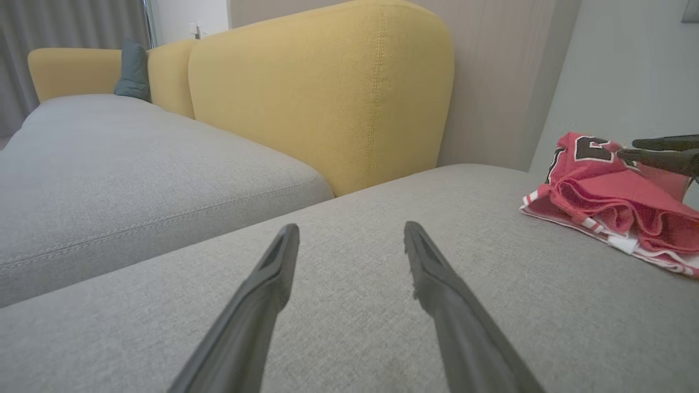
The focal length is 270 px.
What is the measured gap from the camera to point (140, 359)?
0.426 ft

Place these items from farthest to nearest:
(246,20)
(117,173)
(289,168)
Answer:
(246,20), (289,168), (117,173)

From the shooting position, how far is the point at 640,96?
2.042 feet

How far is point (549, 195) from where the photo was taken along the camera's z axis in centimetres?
28.5

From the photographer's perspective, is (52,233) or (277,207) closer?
(52,233)

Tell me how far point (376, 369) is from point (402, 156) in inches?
20.22

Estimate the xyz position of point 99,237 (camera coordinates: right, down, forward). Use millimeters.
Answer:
(-302, 35, 310)

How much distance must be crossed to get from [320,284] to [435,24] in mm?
621

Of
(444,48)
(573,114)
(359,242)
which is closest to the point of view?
(359,242)

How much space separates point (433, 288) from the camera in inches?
3.11

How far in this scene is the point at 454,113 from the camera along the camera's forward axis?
0.699 metres

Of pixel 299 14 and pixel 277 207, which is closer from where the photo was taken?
pixel 277 207

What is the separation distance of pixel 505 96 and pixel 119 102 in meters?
1.722

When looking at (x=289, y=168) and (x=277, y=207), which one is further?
(x=289, y=168)

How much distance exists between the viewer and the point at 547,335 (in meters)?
0.152

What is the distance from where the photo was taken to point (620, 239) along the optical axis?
248mm

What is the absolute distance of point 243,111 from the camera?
0.852 m

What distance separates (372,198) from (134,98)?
2061mm

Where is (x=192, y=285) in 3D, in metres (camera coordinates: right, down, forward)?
(-0.110, 0.054, 0.184)

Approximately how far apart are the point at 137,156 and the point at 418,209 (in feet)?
1.667

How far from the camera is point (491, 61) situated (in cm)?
61.0

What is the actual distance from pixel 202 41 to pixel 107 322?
126.7cm

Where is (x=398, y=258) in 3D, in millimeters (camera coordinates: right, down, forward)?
(39, 40, 213)
